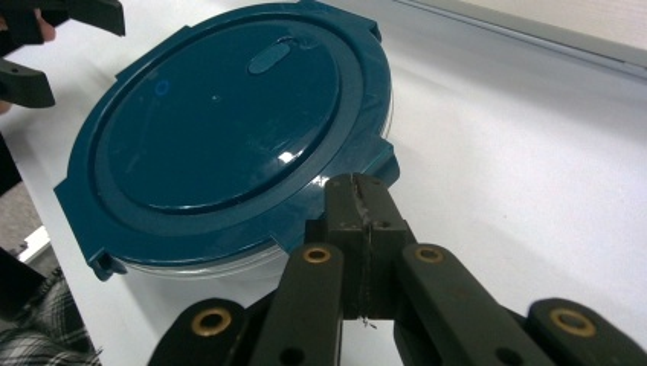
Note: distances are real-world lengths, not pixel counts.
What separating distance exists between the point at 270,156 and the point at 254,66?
0.054 m

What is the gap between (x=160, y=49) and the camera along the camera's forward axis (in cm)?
17.8

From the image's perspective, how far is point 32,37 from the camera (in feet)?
0.773

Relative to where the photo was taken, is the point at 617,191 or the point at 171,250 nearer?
the point at 171,250

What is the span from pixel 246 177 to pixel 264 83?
0.160ft

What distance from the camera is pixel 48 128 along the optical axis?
285 mm

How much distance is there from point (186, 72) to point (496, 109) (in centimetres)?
17.3

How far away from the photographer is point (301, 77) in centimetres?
14.3

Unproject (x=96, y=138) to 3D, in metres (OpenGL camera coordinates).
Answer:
(-0.107, 0.021, -0.155)

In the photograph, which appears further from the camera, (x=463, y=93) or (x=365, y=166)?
(x=463, y=93)

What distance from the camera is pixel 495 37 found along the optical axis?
226mm

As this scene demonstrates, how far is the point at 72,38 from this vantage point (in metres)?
0.366

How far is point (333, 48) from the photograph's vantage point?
152 millimetres

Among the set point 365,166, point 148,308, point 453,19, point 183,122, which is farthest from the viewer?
point 453,19

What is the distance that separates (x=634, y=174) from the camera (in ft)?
0.517

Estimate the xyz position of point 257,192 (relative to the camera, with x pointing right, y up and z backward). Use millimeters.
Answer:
(-23, -4, -118)

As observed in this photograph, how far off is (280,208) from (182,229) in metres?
0.045

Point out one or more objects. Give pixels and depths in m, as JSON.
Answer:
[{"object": "dark teal clip-on lid", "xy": [222, 128], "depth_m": 0.137}]
